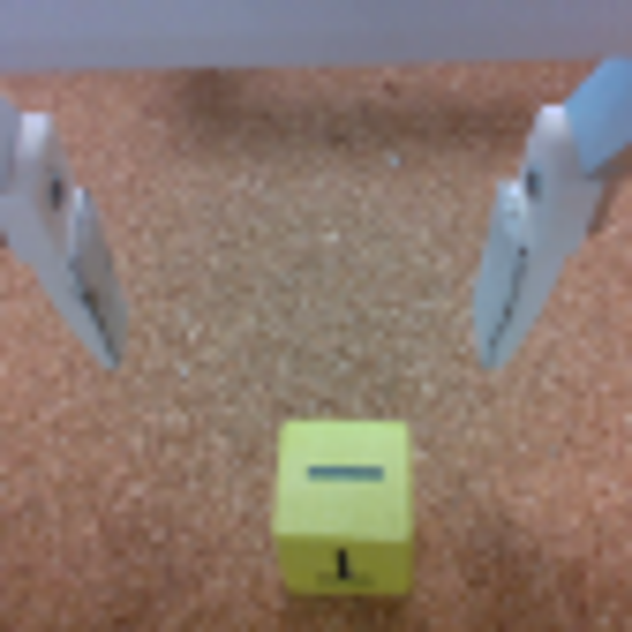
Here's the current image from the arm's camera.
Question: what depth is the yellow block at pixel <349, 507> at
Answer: 19.8 centimeters

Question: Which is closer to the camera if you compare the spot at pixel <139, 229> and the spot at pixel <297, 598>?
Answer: the spot at pixel <297, 598>

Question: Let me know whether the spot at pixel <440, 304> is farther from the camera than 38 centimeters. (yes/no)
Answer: no

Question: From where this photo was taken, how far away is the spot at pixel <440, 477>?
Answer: 24.2 centimeters

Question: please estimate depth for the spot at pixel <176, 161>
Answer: 34.9 centimeters

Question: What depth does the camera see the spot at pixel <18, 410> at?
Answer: 27.1 centimeters

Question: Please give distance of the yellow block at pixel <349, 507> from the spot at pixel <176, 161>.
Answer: 20.3 centimeters

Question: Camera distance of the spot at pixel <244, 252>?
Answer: 31.0 centimeters

